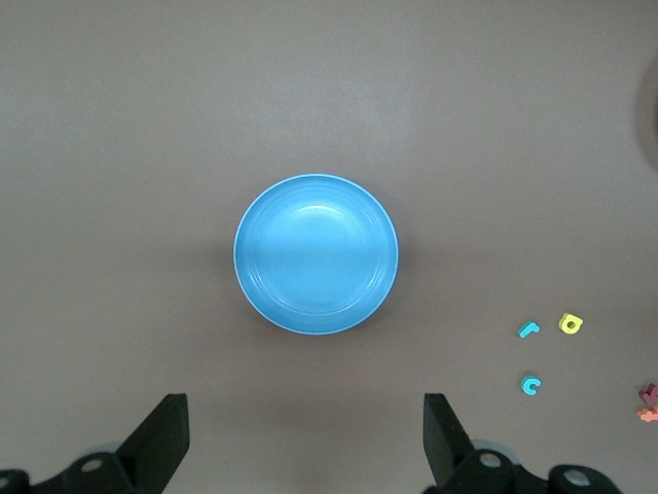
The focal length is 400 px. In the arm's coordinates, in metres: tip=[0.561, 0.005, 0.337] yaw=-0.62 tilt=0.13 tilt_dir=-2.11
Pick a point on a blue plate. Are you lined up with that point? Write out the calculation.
Blue plate: pixel (316, 246)
Going straight down, the gripper lands at: (320, 242)
Offset right in the image ~ -0.006 m
Offset up in the image ~ -0.005 m
Image right, in the arm's axes = (cos(yaw), sin(yaw)) = (cos(-0.62), sin(-0.62)) = (0.814, -0.581)
Image up, in the arm's axes = (-sin(yaw), cos(yaw)) = (0.581, 0.814)
Move = offset right * image right + offset up * image up = -0.006 * (0.814, -0.581) + (-0.005) * (0.581, 0.814) = (-0.008, -0.001) m
Target = tip + move = (0.561, 0.005) + (-0.008, -0.001) = (0.553, 0.004) m
Distance to move = sqrt((-0.008)**2 + (-0.001)**2) = 0.008 m
Lined up (within 0.02 m)? 0.008 < 0.02, so yes
